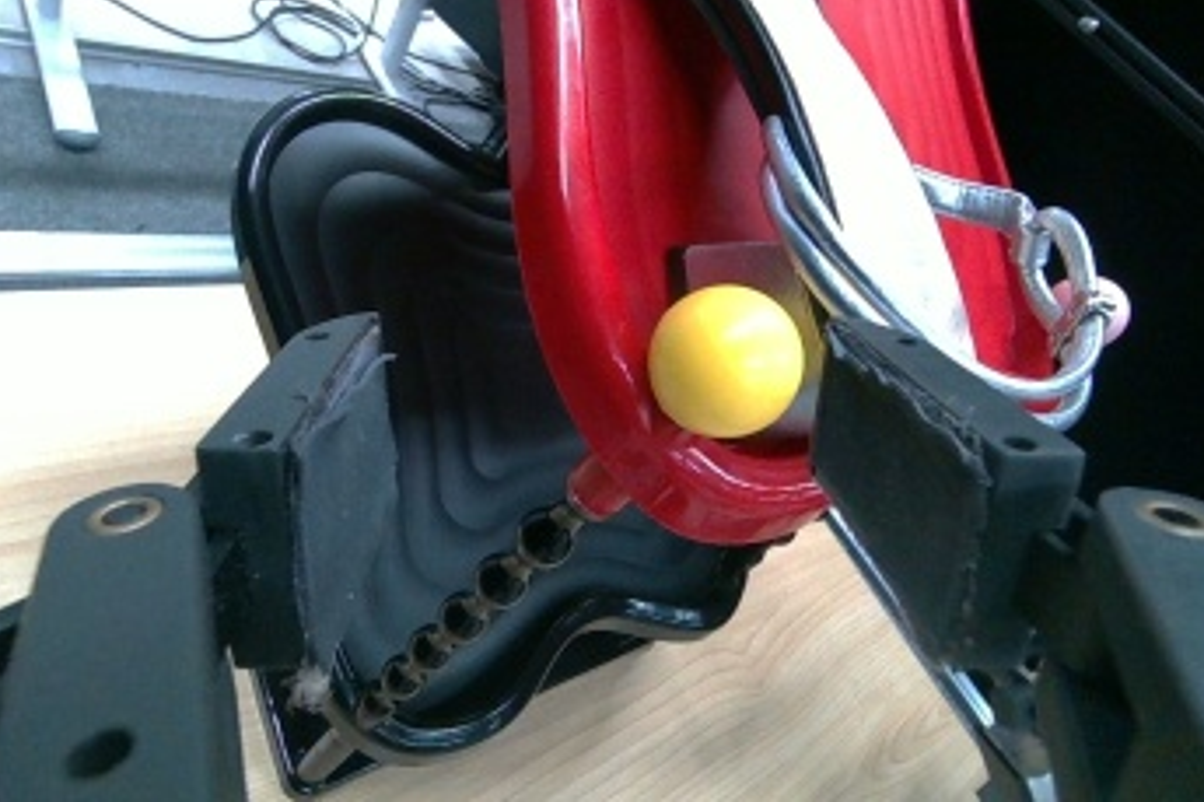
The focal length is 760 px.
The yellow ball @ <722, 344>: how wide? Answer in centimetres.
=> around 3.1 cm
